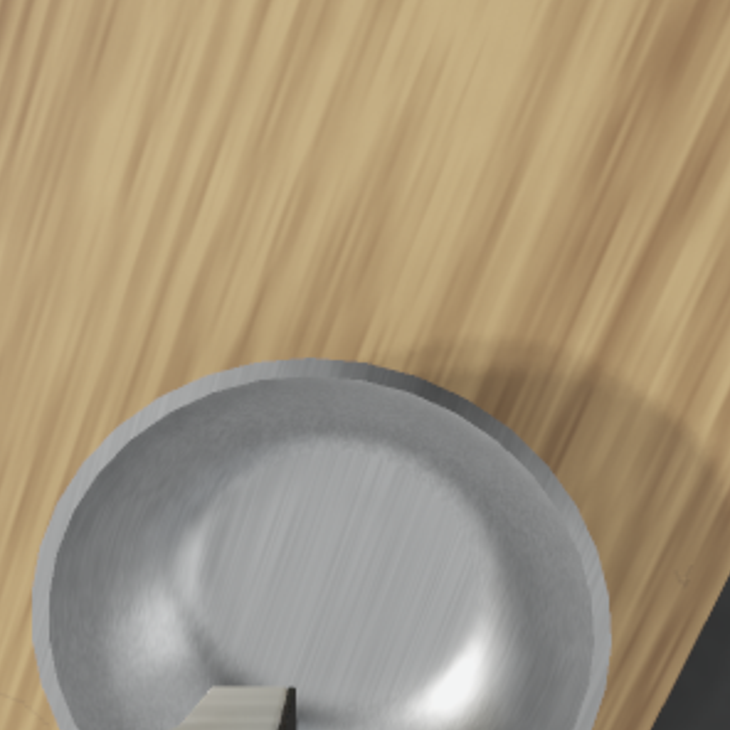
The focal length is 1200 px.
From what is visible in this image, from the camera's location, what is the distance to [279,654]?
238 mm

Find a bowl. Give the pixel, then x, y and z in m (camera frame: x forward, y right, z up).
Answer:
(331,583), at (0.233, -0.006, -0.043)

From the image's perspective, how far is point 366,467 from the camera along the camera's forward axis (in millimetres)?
227

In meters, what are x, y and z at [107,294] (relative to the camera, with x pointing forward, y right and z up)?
(0.229, -0.048, 0.013)

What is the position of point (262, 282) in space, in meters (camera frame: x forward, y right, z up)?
(0.225, -0.019, 0.015)

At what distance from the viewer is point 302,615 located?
0.235 meters

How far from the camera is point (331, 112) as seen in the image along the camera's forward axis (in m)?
0.217

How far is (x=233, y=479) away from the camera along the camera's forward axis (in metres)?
0.229

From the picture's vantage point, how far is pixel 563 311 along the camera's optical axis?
22.1 centimetres

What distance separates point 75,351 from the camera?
232 millimetres

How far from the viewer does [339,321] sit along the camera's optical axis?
0.226 m
